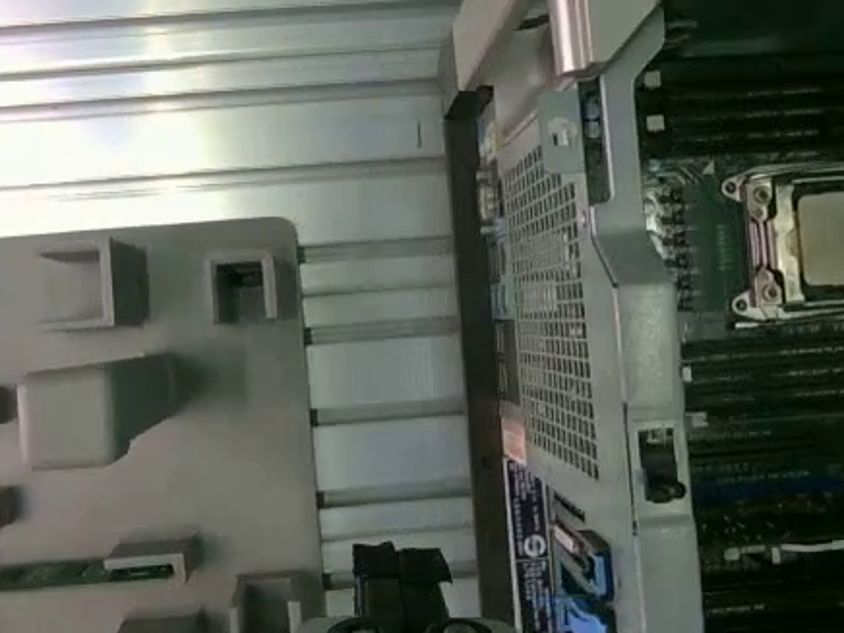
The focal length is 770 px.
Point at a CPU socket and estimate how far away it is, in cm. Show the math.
Location: (831, 229)
Edge pixels: (824, 162), (837, 317)
Apparent span = √((837 − 824)² + (317 − 162)²) = 156 px
True span ≈ 7.4 cm
Depth = focal length × true span ÷ apparent span = 770 × 7.4 ÷ 156 = 36.5 cm
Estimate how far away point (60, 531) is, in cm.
35.7
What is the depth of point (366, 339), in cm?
37.4
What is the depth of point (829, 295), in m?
0.36
